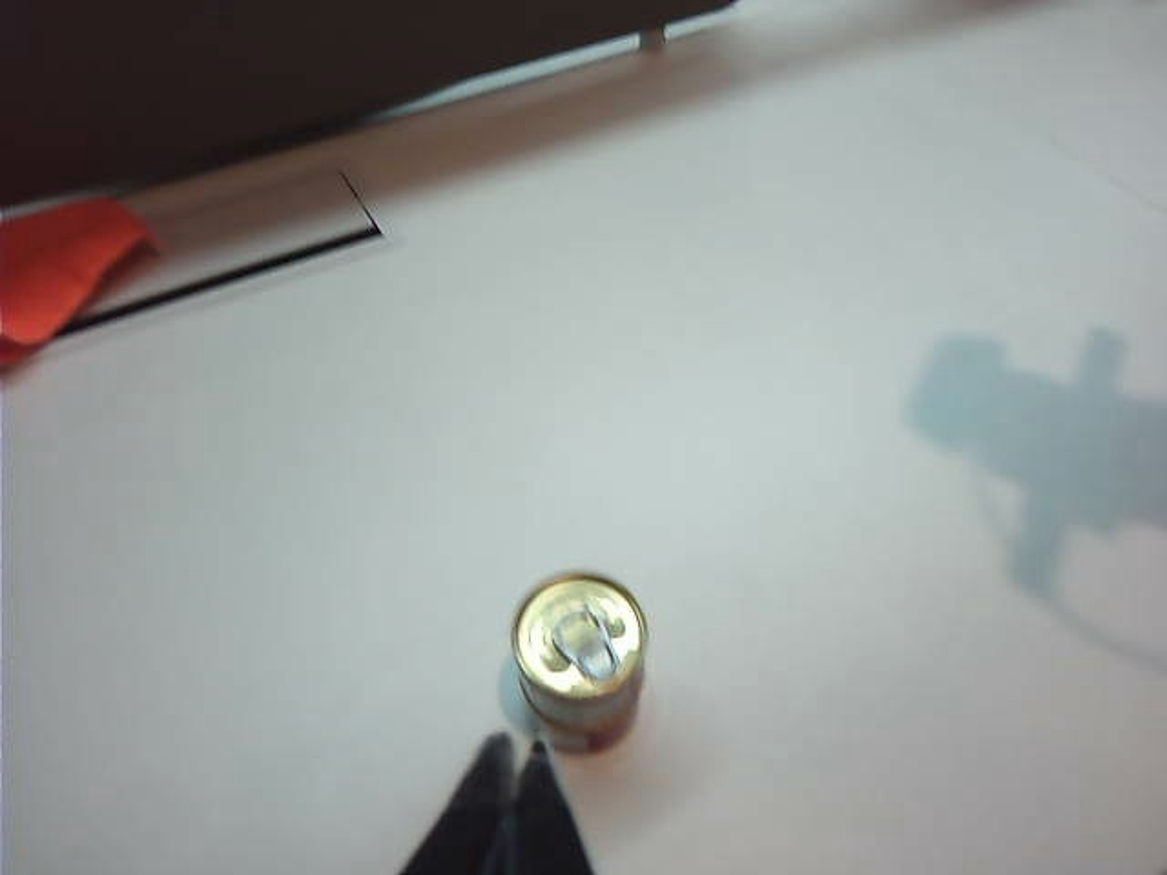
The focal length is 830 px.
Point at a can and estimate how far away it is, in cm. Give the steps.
Location: (580, 629)
Edges: (516, 661), (642, 661)
Span in pixels = 642 - 516 = 126 px
Real span ≈ 4.9 cm
Distance = focal length · real span / span in pixels = 830 · 4.9 / 126 = 32.3 cm
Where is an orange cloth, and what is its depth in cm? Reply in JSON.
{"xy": [59, 254], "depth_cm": 55.4}
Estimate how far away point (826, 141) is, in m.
0.679
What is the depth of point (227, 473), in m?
0.467
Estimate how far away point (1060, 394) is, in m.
0.507
